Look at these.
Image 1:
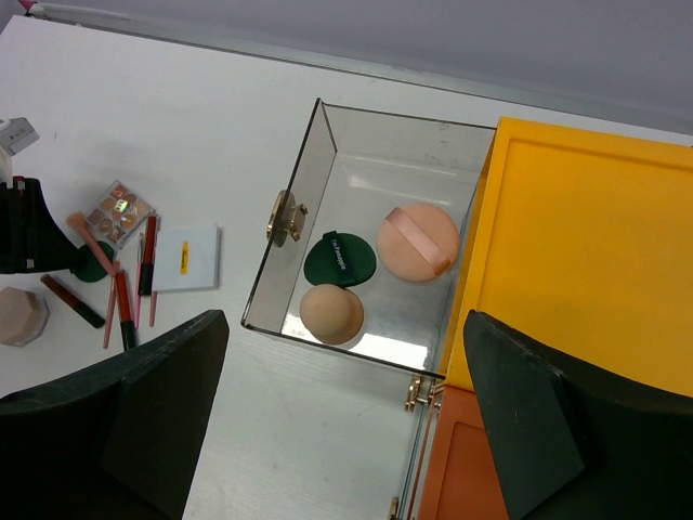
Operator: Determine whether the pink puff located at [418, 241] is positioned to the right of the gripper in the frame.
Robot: yes
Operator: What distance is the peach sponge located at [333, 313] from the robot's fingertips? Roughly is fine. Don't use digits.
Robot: twelve centimetres
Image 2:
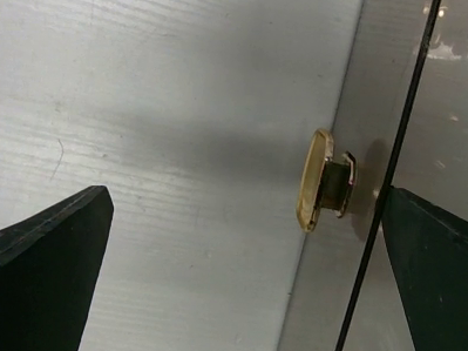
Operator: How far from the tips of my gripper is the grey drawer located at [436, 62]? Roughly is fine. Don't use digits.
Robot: twelve centimetres
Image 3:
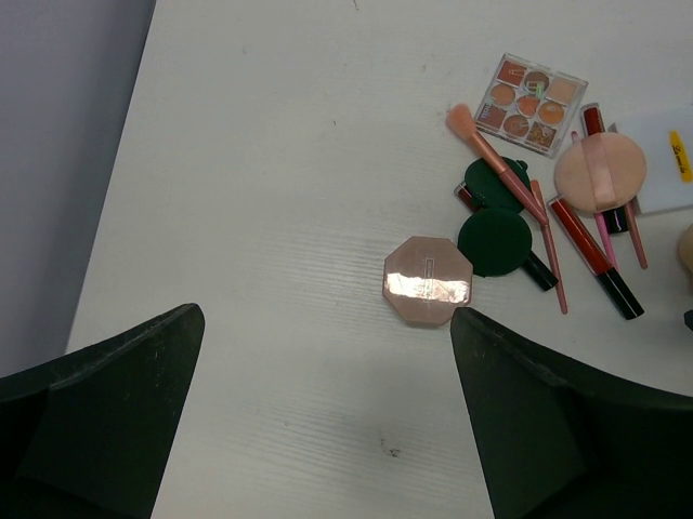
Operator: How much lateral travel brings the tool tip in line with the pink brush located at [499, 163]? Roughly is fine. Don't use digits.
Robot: right: twelve centimetres
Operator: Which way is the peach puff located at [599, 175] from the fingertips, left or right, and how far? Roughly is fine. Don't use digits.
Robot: right: nineteen centimetres
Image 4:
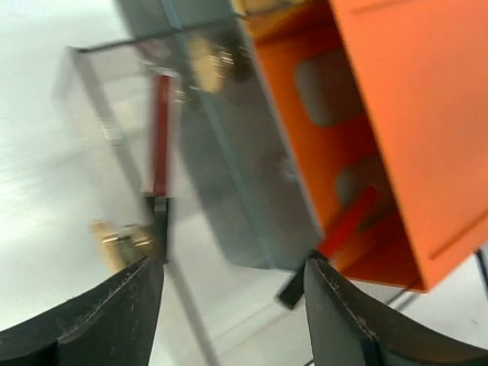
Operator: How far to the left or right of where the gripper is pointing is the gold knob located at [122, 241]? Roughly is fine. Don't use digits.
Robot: left: five centimetres
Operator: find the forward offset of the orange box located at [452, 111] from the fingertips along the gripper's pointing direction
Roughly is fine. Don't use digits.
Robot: twelve centimetres
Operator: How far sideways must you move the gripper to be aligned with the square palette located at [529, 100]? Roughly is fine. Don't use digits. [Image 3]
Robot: right: fifteen centimetres
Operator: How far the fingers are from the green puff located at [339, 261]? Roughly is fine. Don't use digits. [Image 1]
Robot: fifteen centimetres
